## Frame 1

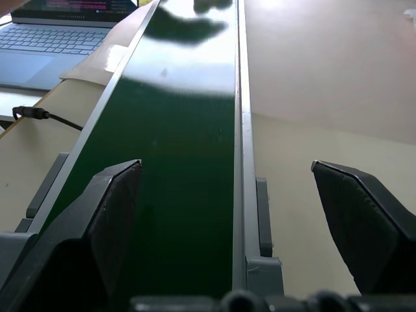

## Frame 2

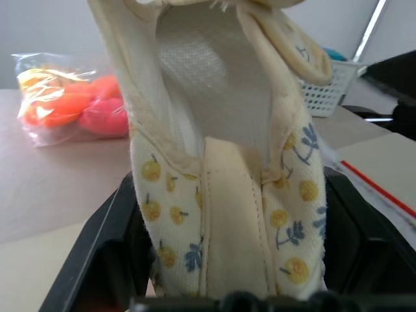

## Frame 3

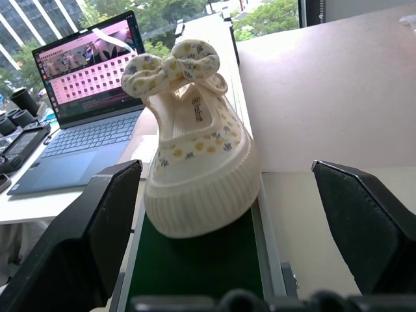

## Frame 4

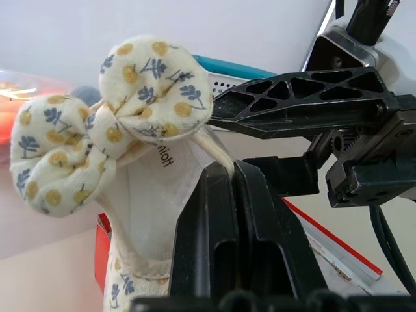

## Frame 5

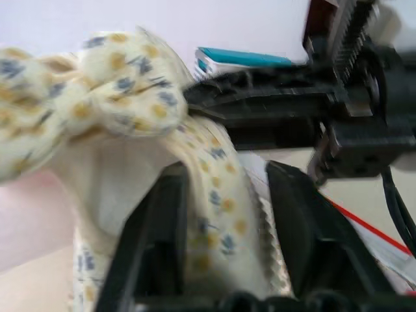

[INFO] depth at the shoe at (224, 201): 90 mm.
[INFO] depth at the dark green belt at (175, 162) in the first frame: 127 mm.
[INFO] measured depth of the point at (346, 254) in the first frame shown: 80 mm.
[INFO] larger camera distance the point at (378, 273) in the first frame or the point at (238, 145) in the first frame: The point at (238, 145) in the first frame.
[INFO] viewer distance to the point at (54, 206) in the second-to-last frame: 71 mm.
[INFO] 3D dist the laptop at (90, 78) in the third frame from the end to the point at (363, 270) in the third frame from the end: 686 mm.
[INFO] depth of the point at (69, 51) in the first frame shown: 478 mm.
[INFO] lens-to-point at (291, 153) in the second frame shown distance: 60 mm.
